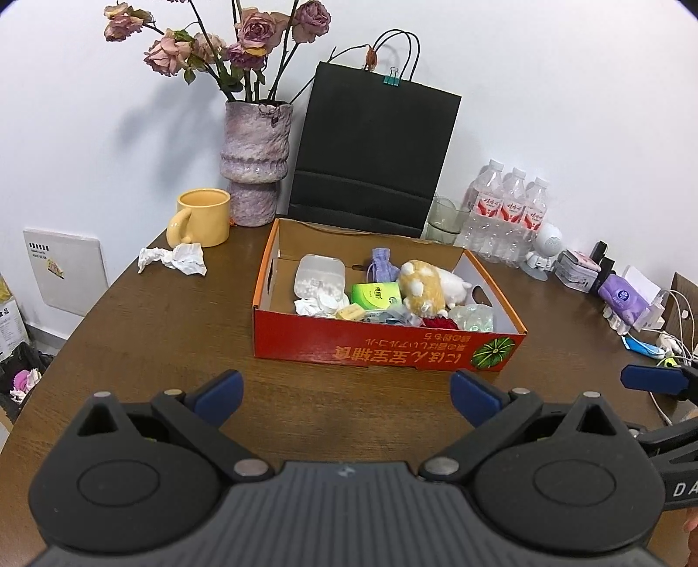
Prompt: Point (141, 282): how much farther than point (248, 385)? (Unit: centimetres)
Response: 9.2

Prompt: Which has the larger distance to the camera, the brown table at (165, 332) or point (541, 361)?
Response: point (541, 361)

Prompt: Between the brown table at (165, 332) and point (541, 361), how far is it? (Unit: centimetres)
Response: 53.7

